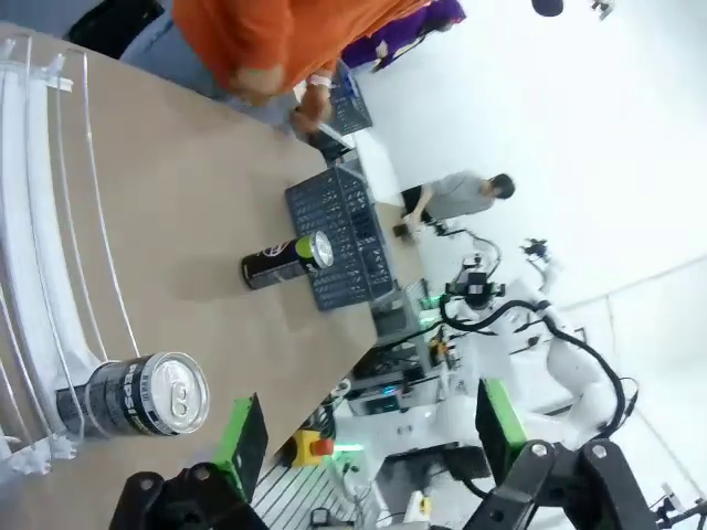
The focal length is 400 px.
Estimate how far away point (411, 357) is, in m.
2.823
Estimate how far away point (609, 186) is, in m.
3.517
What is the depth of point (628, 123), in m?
3.289
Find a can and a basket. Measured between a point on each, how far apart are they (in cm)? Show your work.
Can: pixel (298, 256), depth ≈ 56.7 cm
Basket: pixel (329, 203), depth ≈ 80.5 cm
Difference in the image plane ≈ 12.9 cm
Depth difference = 80.5 − 56.7 = 23.8 cm
Total distance = √(difference in the image plane² + depth difference²) = √(12.9² + 23.8²) = 27.1 cm
